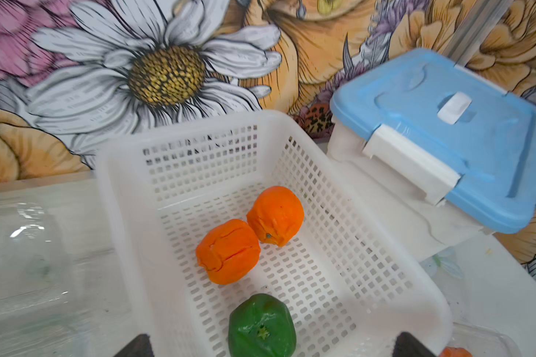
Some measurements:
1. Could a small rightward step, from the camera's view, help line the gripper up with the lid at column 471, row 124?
Yes
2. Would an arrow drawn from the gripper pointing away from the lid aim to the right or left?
Left
